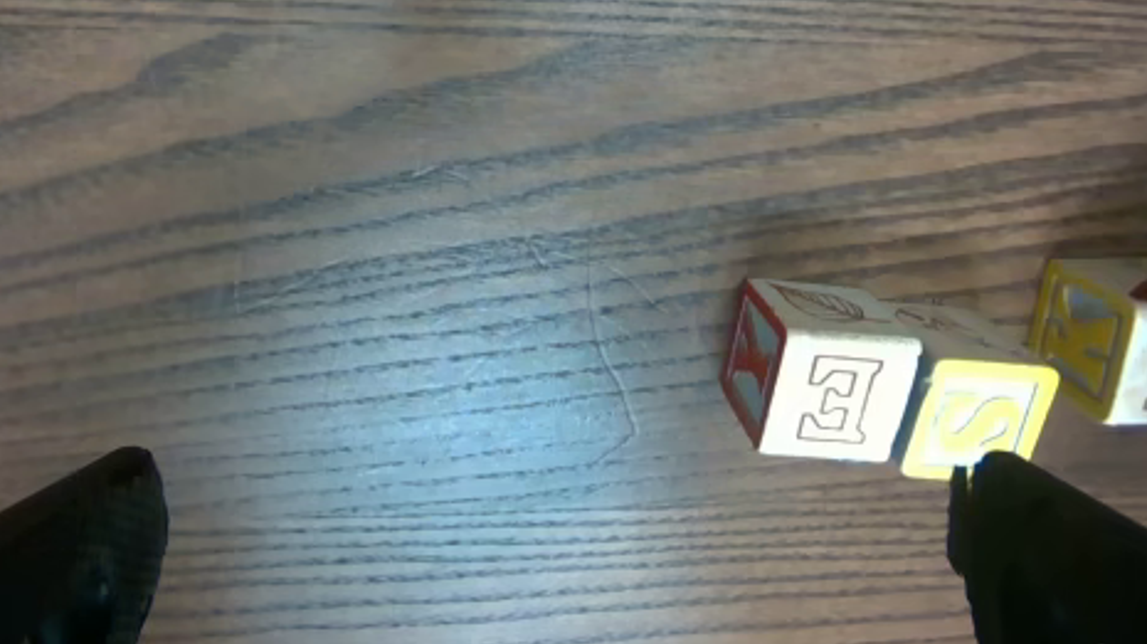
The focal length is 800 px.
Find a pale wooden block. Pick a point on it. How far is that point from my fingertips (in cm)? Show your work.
Where the fingertips would meet: pixel (545, 495), depth ≈ 9.5 cm
Pale wooden block: pixel (822, 366), depth ≈ 16.7 cm
Forward = object depth − fingertip depth = 16.7 − 9.5 = 7.2 cm
Right of the fingertips ≈ 5.7 cm
Down from the fingertips ≈ -0.2 cm
Straight-line distance = √(forward² + right² + down²) = √(7.2² + 5.7² + (-0.2)²) = 9.2 cm
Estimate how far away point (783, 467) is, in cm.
21.0
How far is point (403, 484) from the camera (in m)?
0.20
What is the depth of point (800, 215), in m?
0.19
